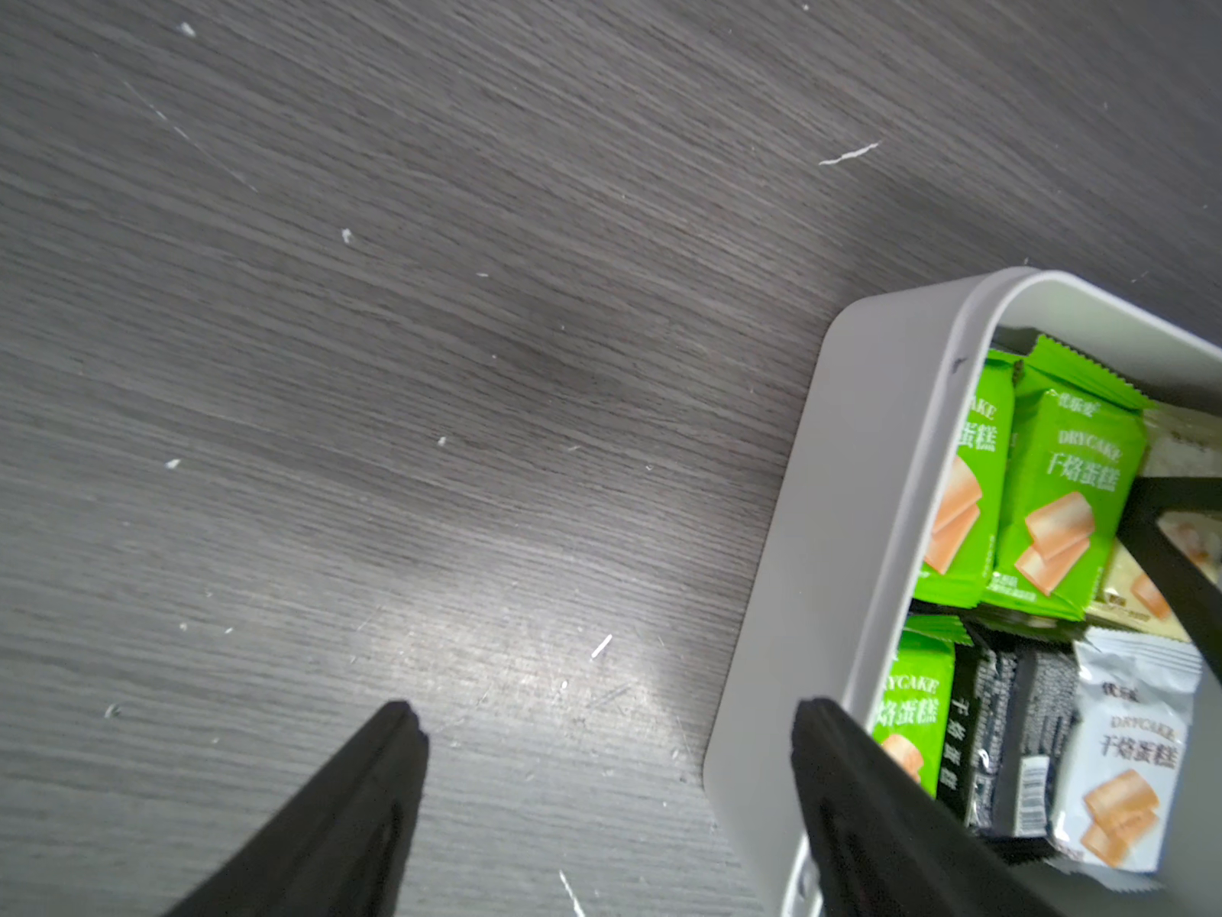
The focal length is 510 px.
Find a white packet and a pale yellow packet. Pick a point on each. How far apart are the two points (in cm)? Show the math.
White packet: pixel (1137, 670), depth: about 18.2 cm
Pale yellow packet: pixel (1198, 444), depth: about 16.9 cm
Gap in the image plane: about 7.6 cm
Depth gap = 18.2 - 16.9 = 1.3 cm
Distance = sqrt(gap in the image plane^2 + depth gap^2) = sqrt(7.6^2 + 1.3^2) = 7.7 cm
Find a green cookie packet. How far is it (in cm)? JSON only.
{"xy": [908, 730], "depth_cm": 15.5}
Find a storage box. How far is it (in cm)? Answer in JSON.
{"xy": [908, 341], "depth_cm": 14.0}
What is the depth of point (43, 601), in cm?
13.3
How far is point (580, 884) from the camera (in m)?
0.176
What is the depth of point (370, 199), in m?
0.140
